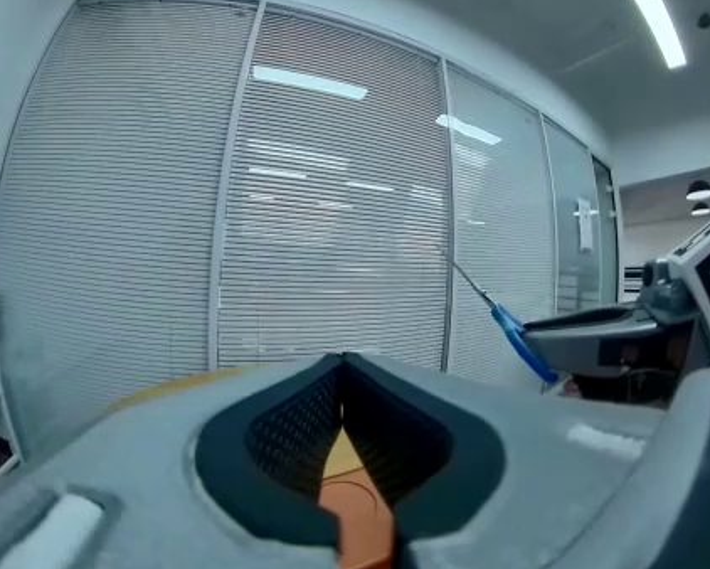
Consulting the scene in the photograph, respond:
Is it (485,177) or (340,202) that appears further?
(485,177)

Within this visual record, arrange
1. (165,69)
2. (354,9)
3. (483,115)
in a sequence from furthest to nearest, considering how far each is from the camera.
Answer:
(483,115) > (354,9) > (165,69)

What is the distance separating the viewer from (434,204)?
121.1 centimetres

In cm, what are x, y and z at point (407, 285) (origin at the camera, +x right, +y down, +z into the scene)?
(24.9, 0.7, 119.3)

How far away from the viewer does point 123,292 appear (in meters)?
0.760

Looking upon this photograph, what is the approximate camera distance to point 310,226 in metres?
0.992

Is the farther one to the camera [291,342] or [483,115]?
[483,115]

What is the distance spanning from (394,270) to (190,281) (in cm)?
84.7

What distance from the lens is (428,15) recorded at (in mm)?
1092

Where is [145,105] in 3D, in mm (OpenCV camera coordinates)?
(-858, -681, 675)

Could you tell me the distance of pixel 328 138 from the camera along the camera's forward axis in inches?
38.30

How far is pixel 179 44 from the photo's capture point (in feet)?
2.178

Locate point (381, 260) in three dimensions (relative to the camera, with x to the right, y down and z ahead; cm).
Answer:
(11.6, -10.7, 112.6)

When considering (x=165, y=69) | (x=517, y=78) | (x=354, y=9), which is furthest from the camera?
(x=517, y=78)

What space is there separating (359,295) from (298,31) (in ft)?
4.352

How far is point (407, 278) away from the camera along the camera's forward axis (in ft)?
3.903

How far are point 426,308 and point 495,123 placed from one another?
131.9 centimetres

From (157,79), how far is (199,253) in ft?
2.561

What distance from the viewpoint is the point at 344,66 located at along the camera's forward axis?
95.0 cm

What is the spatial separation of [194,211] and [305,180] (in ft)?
1.486

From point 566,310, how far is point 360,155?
208.3 cm

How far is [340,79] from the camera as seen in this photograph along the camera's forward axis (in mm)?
954

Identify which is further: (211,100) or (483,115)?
(483,115)
